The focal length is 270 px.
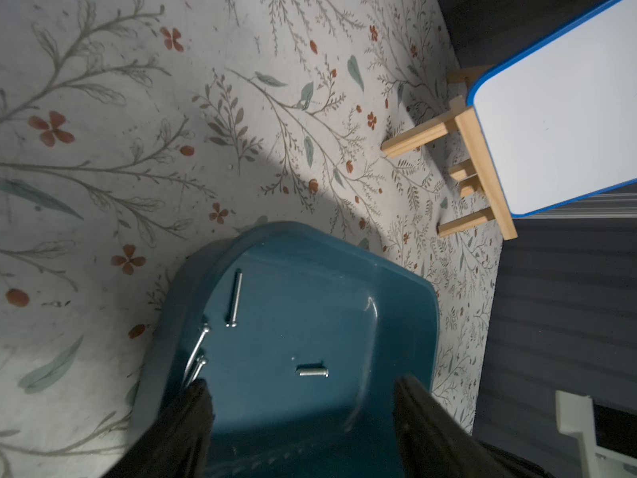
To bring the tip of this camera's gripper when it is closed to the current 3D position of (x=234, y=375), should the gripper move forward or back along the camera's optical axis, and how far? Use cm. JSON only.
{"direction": "forward", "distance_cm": 8.2}

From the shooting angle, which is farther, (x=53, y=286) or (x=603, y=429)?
(x=603, y=429)

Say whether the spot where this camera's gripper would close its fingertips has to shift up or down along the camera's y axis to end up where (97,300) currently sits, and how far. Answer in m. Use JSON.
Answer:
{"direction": "up", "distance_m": 0.022}

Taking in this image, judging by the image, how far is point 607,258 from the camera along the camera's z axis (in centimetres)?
63.7

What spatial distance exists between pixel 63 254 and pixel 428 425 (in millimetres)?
156

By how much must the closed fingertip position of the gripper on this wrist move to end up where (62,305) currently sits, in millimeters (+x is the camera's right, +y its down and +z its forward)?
(-110, -22, 19)

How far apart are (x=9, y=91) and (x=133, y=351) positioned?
0.12 m

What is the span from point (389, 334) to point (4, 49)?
0.31 metres

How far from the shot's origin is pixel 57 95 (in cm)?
11.0

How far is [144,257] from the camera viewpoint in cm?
13.7

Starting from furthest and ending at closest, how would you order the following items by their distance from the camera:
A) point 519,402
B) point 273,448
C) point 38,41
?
point 519,402 > point 273,448 > point 38,41

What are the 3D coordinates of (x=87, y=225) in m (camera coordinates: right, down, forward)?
(-0.110, -0.006, 0.119)

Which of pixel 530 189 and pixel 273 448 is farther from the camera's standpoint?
pixel 530 189

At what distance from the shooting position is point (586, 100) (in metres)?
0.24

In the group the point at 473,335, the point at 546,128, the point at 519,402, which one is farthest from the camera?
the point at 519,402

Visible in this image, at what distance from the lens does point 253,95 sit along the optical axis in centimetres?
18.1

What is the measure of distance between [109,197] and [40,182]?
0.03 metres

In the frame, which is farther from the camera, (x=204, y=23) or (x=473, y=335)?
(x=473, y=335)

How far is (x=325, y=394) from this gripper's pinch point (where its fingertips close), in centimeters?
16.8

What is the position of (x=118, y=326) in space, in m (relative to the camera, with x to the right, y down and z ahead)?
(-0.103, 0.042, 0.130)

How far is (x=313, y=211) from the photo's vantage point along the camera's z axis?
0.23 meters

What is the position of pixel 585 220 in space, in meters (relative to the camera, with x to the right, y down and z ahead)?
(0.632, -0.042, 0.687)

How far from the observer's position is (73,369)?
0.12 m

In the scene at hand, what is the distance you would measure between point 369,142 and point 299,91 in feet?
0.33

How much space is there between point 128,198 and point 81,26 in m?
0.07

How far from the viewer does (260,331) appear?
0.19m

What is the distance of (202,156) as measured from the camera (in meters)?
0.16
